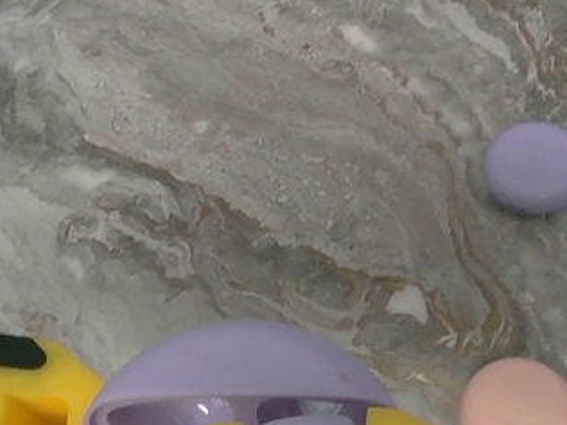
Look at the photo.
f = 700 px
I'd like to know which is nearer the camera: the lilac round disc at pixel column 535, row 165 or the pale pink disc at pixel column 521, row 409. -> The pale pink disc
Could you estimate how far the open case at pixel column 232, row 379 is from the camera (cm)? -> ~10 centimetres
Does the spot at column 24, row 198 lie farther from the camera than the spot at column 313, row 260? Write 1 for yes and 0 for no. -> 1
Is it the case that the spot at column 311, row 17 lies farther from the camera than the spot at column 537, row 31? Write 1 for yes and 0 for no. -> 1
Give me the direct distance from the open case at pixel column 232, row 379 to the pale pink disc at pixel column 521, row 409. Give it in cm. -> ~23 centimetres
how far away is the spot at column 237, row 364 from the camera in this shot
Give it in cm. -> ~10 centimetres
